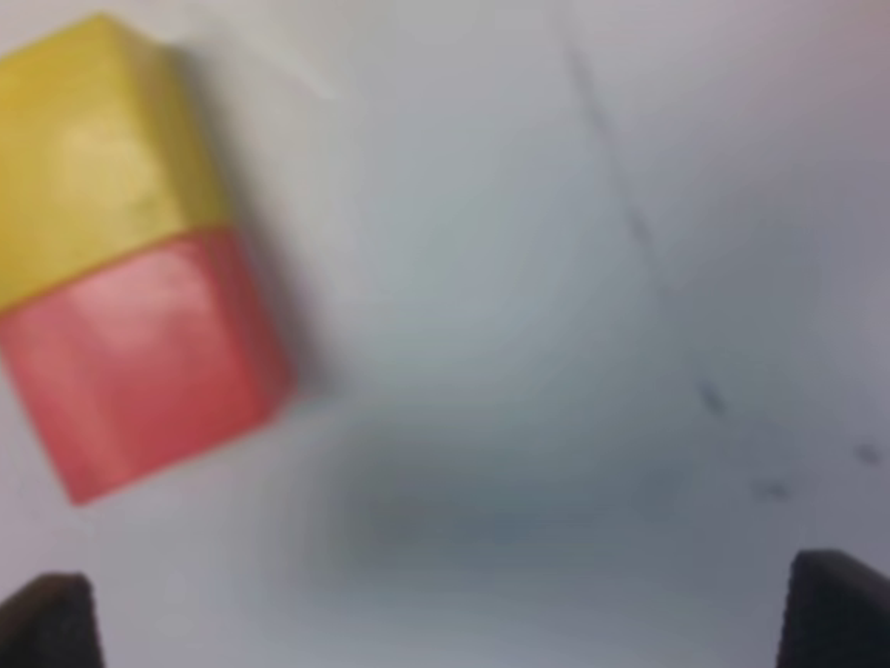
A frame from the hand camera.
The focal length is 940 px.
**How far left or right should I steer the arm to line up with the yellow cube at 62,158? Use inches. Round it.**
2 in left or so.

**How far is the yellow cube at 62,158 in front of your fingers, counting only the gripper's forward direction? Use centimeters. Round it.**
Roughly 6 cm ahead of the tips.

